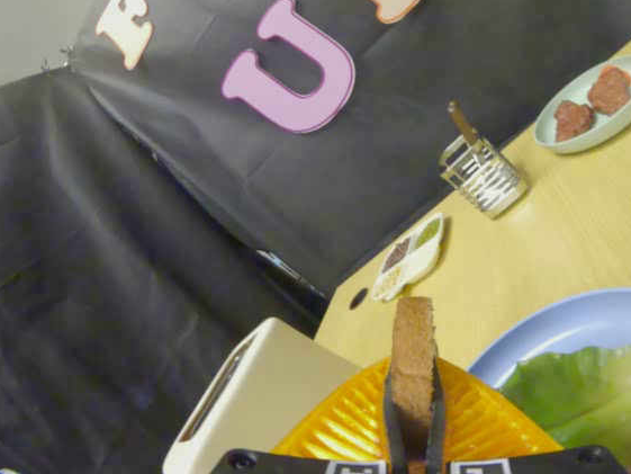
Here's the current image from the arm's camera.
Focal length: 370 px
| est. distance the small seasoning dish located at (409, 255) to the ribbed orange tray located at (353, 423) | 20.5 inches. |
| est. distance the white toaster located at (246, 401) to the pale green dish located at (596, 105) | 21.8 inches. |
| est. distance pixel (123, 207) to pixel (240, 154) | 14.3 inches. |
| est. distance pixel (385, 69) to pixel (469, 339) | 26.1 inches. |
